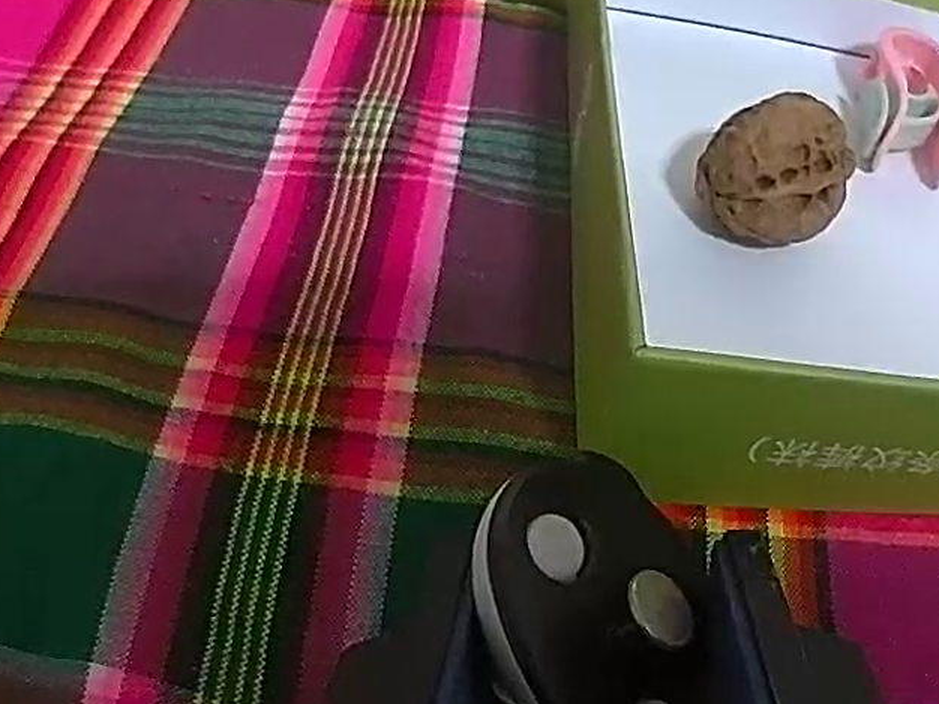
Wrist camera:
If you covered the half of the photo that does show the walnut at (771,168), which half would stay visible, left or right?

left

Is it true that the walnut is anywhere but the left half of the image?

yes

